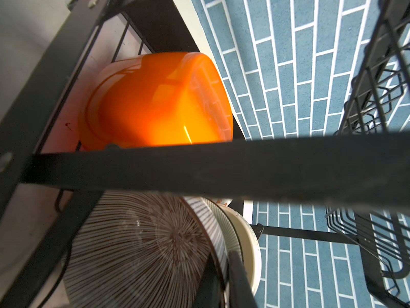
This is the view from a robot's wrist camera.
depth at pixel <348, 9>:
0.31 meters
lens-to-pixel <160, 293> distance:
0.12 meters
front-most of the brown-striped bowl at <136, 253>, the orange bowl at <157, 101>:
the orange bowl
